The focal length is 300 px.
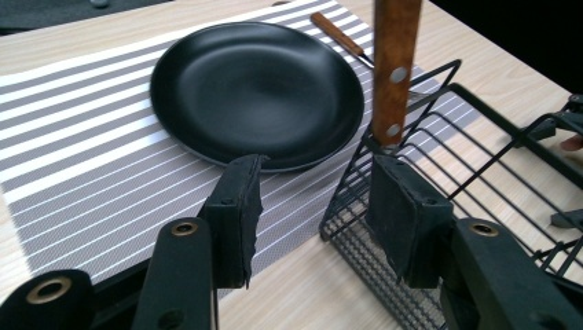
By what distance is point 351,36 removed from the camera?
409mm

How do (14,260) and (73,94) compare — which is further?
(73,94)

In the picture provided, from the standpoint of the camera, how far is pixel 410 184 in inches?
3.29

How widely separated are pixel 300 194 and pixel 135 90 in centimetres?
20.3

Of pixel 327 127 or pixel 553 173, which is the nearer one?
pixel 327 127

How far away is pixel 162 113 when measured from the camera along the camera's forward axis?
0.871 feet

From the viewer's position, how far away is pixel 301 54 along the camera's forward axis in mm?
346

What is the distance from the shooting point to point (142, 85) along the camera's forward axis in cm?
31.2

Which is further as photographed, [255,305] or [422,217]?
[255,305]

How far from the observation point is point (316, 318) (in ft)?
0.700

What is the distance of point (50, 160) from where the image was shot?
253 millimetres

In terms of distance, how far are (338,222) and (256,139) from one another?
10.8 centimetres

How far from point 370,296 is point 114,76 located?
1.071ft

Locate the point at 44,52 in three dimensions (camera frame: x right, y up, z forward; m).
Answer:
(-0.268, 0.122, 0.321)

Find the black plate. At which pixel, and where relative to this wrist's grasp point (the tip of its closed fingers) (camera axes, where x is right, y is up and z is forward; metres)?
[255,88], offset (-0.049, 0.090, 0.206)

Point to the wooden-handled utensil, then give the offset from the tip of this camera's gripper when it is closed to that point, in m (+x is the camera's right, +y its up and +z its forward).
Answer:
(393, 68), offset (0.027, 0.042, -0.007)

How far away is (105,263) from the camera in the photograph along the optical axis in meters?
0.215

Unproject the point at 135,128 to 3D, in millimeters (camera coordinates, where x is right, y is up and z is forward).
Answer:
(-148, 35, 281)

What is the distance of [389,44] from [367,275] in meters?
0.181
